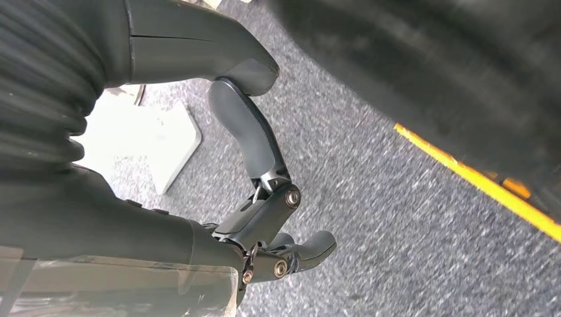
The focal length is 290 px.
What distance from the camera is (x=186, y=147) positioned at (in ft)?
4.05

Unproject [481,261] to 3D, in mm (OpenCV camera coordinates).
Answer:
(376, 184, 524)

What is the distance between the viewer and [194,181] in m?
1.20

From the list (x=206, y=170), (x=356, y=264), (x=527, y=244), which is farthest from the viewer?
(x=206, y=170)

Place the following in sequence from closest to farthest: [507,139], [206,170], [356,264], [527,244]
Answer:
[507,139] < [527,244] < [356,264] < [206,170]

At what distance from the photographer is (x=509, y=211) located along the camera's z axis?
0.51m

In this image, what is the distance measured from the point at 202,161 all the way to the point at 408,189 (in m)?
0.82

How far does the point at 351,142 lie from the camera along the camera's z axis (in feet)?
2.44

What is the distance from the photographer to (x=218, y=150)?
1.12 metres

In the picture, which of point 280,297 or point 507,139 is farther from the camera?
point 280,297

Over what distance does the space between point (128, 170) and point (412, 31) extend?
1740 millimetres

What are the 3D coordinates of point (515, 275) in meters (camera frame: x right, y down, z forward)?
(0.411, 0.197, 0.492)

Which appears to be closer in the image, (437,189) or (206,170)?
(437,189)

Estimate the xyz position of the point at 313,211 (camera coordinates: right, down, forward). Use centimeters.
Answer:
(9.4, 13.6, 78.3)

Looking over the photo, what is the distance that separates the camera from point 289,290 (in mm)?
788

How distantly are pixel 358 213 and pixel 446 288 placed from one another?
232 mm

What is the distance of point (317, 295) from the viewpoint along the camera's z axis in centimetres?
72.8

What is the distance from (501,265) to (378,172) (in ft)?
0.95

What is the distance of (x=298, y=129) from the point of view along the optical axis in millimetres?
870

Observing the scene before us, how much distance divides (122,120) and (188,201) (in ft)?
2.80

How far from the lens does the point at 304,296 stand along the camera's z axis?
75.4 cm

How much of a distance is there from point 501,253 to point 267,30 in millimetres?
951
